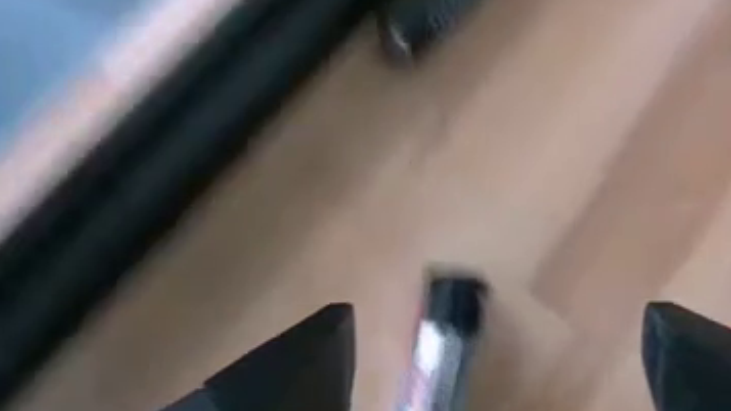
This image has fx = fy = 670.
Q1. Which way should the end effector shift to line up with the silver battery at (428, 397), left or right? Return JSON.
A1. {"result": "left"}

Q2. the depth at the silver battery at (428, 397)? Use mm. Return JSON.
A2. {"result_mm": 133}

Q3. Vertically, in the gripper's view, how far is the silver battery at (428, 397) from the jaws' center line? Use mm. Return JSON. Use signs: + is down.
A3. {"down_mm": 24}

